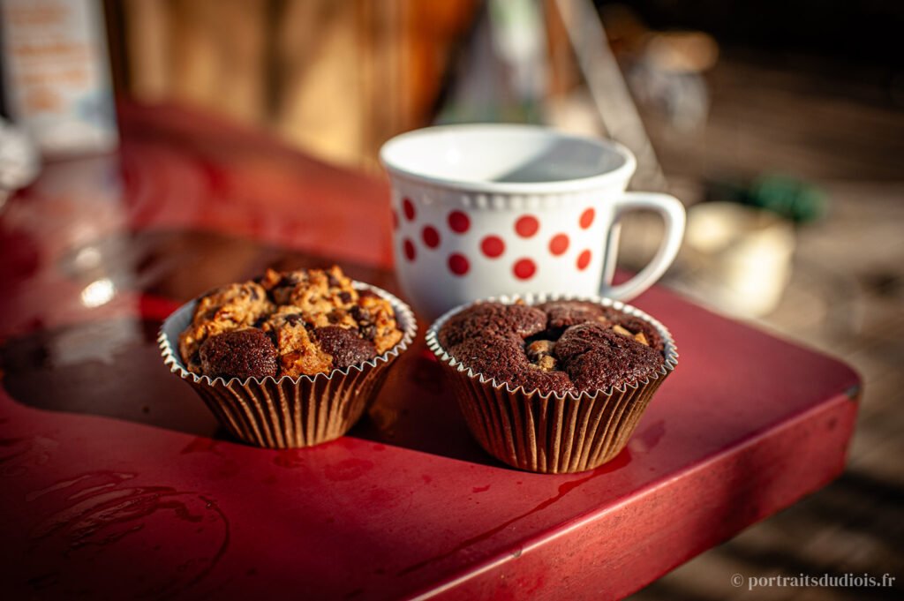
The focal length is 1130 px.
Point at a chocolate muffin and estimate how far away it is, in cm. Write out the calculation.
Position in the image: (554, 344)
Endpoints: (439, 337), (663, 355)
Span in the image = sqrt((663 - 439)^2 + (355 - 337)^2) = 225 px
Physical span ≈ 6.8 cm
Depth = focal length * physical span / span in the image = 1130 * 6.8 / 225 = 34.2 cm
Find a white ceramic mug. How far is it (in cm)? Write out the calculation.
Position in the image: (516, 214)
Endpoints: (393, 206), (683, 222)
Span in the image = sqrt((683 - 393)^2 + (222 - 206)^2) = 290 px
Physical span ≈ 9.9 cm
Depth = focal length * physical span / span in the image = 1130 * 9.9 / 290 = 38.6 cm
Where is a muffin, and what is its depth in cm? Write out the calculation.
Position in the image: (288, 353)
Endpoints: (168, 364), (410, 341)
Span in the image = sqrt((410 - 168)^2 + (364 - 341)^2) = 243 px
Physical span ≈ 7.4 cm
Depth = focal length * physical span / span in the image = 1130 * 7.4 / 243 = 34.4 cm
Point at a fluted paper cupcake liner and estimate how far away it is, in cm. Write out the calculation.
Position in the image: (288, 394)
Endpoints: (174, 372), (381, 383)
Span in the image = sqrt((381 - 174)^2 + (383 - 372)^2) = 207 px
Physical span ≈ 6.2 cm
Depth = focal length * physical span / span in the image = 1130 * 6.2 / 207 = 33.8 cm
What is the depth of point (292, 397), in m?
0.332
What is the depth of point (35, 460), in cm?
33.7
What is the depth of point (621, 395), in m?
0.326
